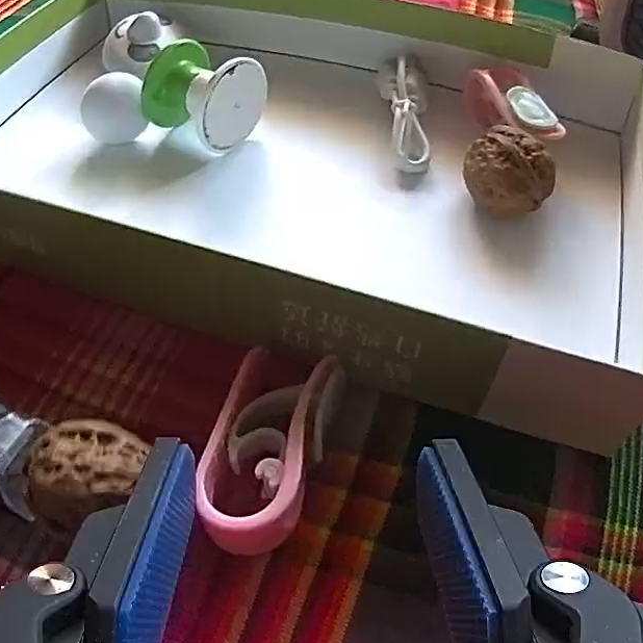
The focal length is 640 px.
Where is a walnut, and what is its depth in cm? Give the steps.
Location: (510, 168)
Edge pixels: (478, 137), (536, 207)
Span in pixels = √((536 − 478)² + (207 − 137)²) = 91 px
True span ≈ 2.8 cm
Depth = focal length × true span ÷ span in pixels = 640 × 2.8 ÷ 91 = 19.7 cm
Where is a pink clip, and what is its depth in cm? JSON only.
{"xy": [261, 454], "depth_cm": 14.0}
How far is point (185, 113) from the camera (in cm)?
21.9
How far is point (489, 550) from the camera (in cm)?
8.3
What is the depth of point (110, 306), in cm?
17.5
